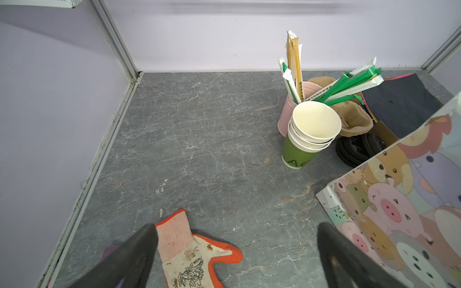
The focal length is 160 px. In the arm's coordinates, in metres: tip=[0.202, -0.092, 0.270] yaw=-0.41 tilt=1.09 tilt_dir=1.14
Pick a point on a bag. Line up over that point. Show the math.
Bag: pixel (399, 199)
Spot straight below the gripper: (228, 254)
Offset right in the image ≈ 0.198 m
Offset up in the image ≈ 0.043 m
Image right, in the arm's axes = (cos(yaw), sin(yaw)) = (cos(-0.41), sin(-0.41)) = (0.917, -0.399)
Image up, in the arm's axes = (-sin(yaw), cos(yaw)) = (0.399, 0.917)
Move = offset right × image right + offset up × image up = 0.198 × (0.917, -0.399) + 0.043 × (0.399, 0.917) = (0.199, -0.040) m
Goal = tip + move = (0.202, -0.092) + (0.199, -0.040) = (0.401, -0.132) m
Distance to move = √(0.199² + (-0.040)²) = 0.203 m
Lined up before moving (within 0.02 m)? 0.203 ≥ 0.02, so no
